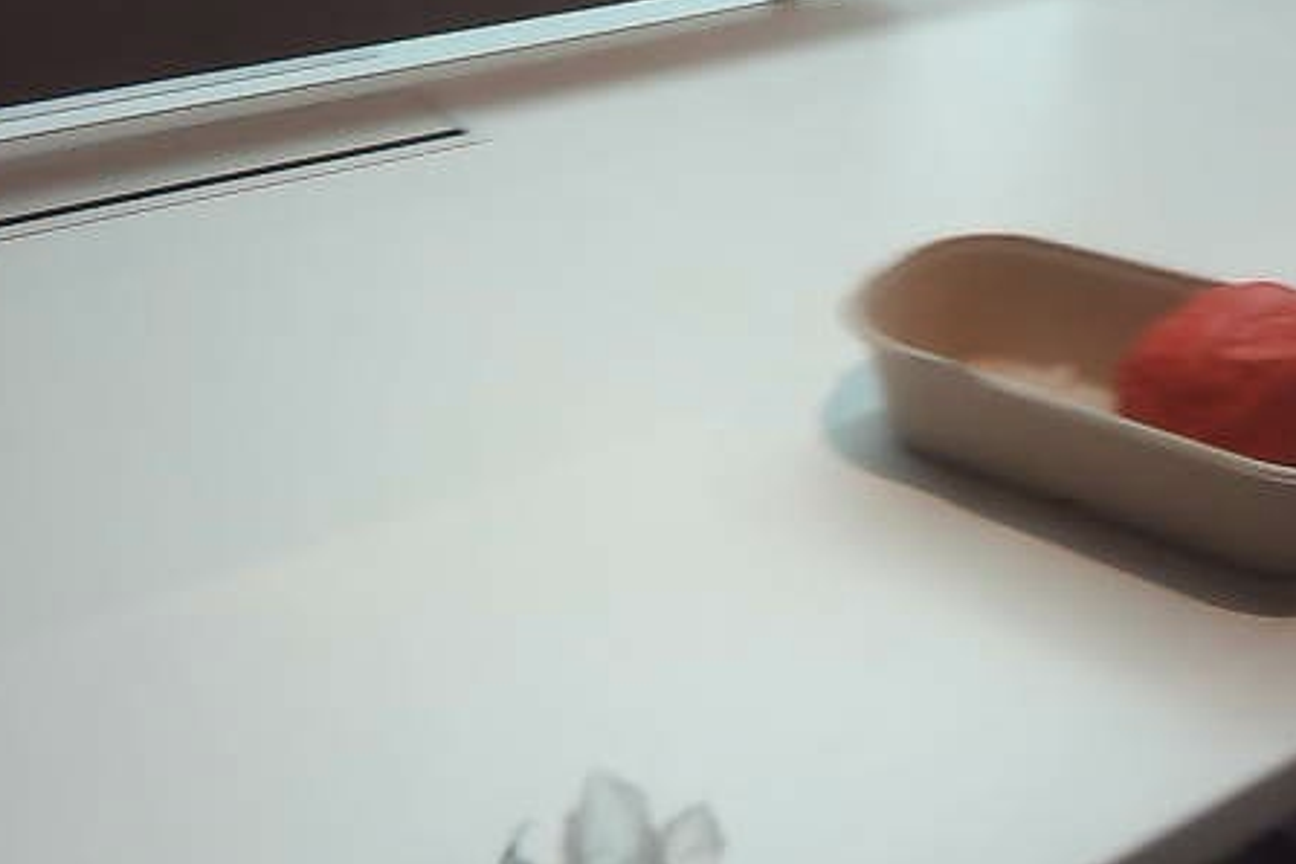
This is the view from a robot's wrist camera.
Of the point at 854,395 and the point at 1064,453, the point at 1064,453 is higher.
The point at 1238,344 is 7 centimeters above the work surface.
